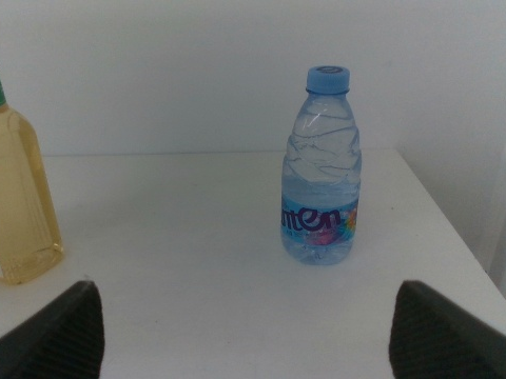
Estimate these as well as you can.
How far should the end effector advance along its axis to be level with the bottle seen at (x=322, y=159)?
Approx. 250 mm.
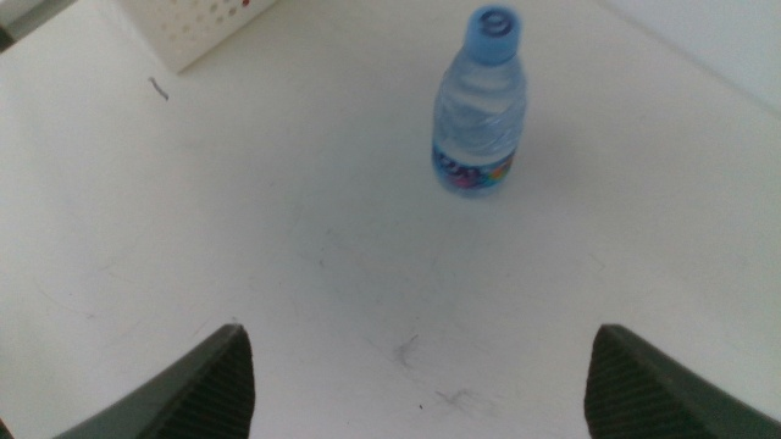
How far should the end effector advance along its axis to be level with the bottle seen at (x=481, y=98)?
Approx. 242 mm.
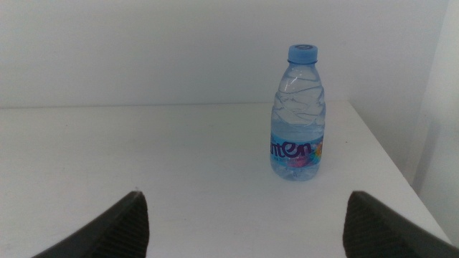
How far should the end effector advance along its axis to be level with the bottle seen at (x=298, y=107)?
Approx. 251 mm.
